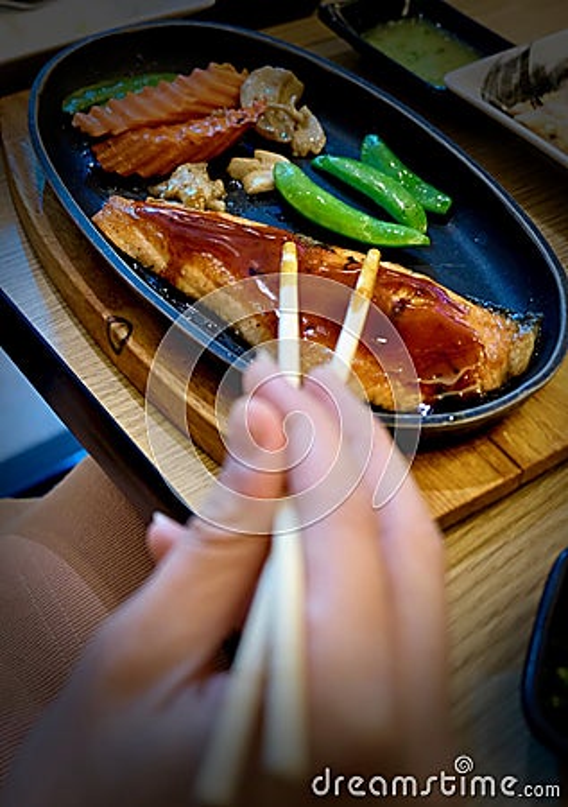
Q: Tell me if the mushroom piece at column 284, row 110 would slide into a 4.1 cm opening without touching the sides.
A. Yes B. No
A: A. Yes
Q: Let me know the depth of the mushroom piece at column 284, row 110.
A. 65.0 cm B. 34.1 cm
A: A. 65.0 cm
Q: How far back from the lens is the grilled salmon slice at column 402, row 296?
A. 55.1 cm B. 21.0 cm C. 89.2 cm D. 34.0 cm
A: A. 55.1 cm
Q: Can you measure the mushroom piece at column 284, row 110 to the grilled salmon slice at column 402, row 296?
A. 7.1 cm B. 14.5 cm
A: B. 14.5 cm
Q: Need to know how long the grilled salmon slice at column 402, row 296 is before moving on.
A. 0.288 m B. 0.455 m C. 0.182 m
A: C. 0.182 m
